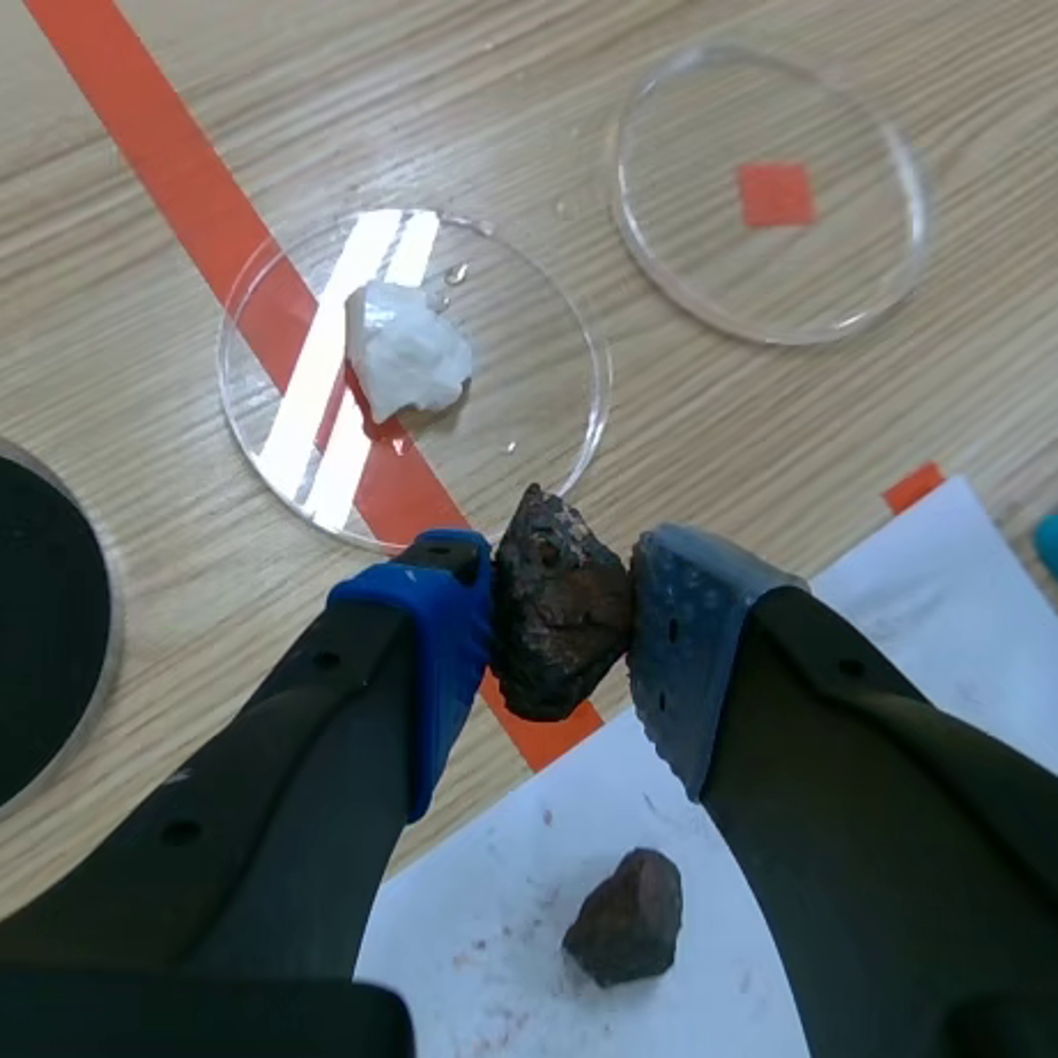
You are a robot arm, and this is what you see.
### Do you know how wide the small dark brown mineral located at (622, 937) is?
27 millimeters

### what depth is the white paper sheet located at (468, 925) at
192 millimeters

